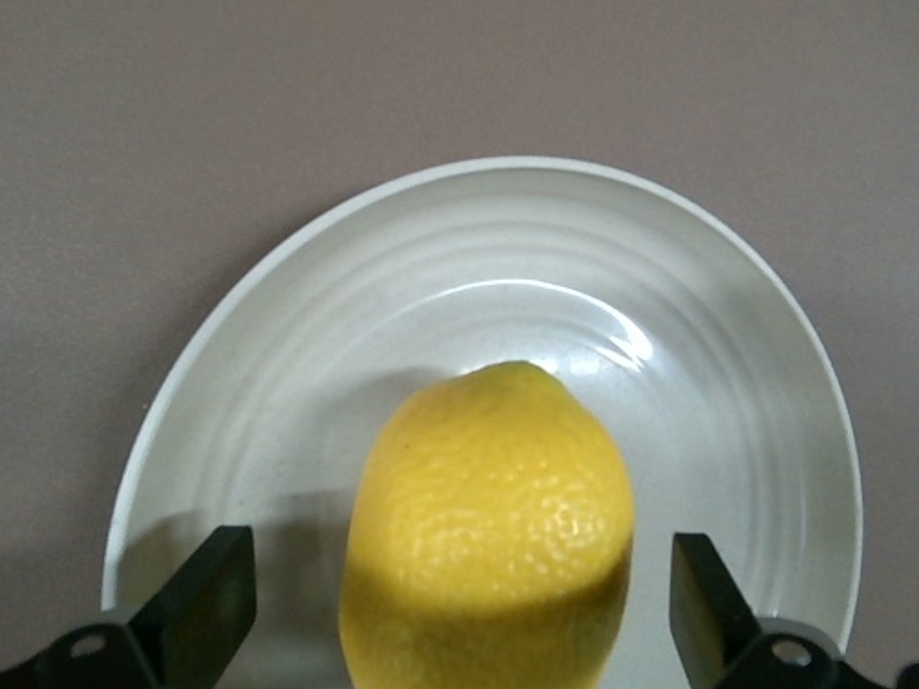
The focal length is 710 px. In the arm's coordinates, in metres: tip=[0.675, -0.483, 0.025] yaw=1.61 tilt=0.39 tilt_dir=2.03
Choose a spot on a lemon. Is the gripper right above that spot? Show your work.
Lemon: at (485, 587)
Spot straight below the gripper: (463, 566)
Gap right in the image ≈ -0.008 m, after correcting for the viewing angle (in raw pixels, the point is right of the landing spot)
Gap up in the image ≈ 0.008 m, after correcting for the viewing angle (in raw pixels, the point is below the landing spot)
Image right, in the arm's axes = (cos(yaw), sin(yaw)) = (cos(1.61), sin(1.61)) = (-0.039, 0.999)
Image up, in the arm's axes = (-sin(yaw), cos(yaw)) = (-0.999, -0.039)
Move = gap right * image right + gap up * image up = -0.008 * (-0.039, 0.999) + 0.008 * (-0.999, -0.039) = (-0.008, -0.008) m
New position = tip + move = (0.675, -0.483) + (-0.008, -0.008) = (0.667, -0.491) m
Distance to move = sqrt((-0.008)^2 + (-0.008)^2) = 0.011 m
Lined up (within 0.02 m)? 0.011 < 0.02, so yes
